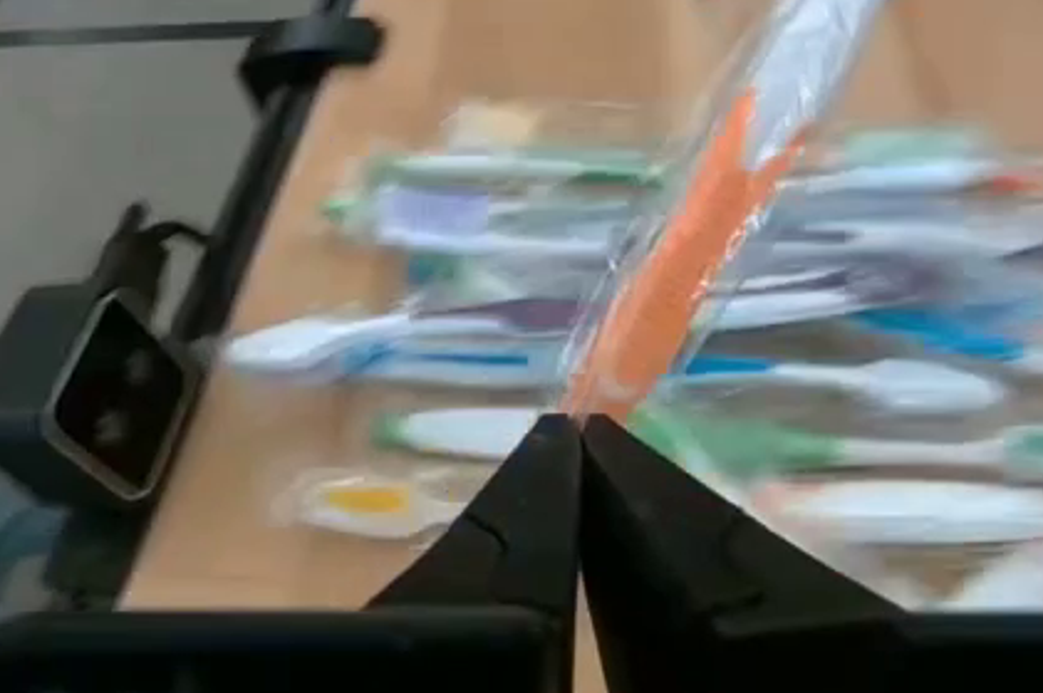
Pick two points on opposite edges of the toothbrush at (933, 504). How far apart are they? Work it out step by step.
True span ≈ 1.4 cm
Opposite edges: (933, 481), (933, 545)
Span in the image = 545 - 481 = 64 px
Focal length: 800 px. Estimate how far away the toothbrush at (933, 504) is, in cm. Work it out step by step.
Depth = focal length * true span / span in the image = 800 * 1.4 / 64 = 17.5 cm
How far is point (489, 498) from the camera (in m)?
0.08
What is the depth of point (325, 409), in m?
0.23
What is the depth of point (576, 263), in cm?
21.8
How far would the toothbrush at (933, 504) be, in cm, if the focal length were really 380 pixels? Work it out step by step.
Depth = focal length * true span / span in the image = 380 * 1.4 / 64 = 8.3 cm
